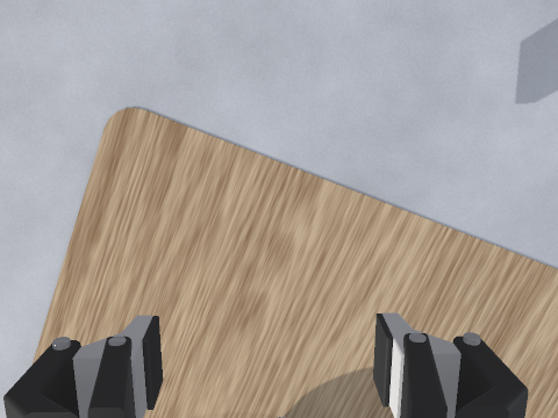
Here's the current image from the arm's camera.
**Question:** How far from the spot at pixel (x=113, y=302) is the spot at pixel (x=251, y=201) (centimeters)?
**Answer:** Estimated: 8.1cm.

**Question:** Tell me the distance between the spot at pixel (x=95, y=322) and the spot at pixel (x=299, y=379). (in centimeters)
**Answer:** Around 10.0cm, point to point.

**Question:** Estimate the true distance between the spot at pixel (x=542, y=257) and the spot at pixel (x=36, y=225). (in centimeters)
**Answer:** ~22.8cm

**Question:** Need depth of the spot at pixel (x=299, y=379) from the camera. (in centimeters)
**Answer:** 25.8cm.

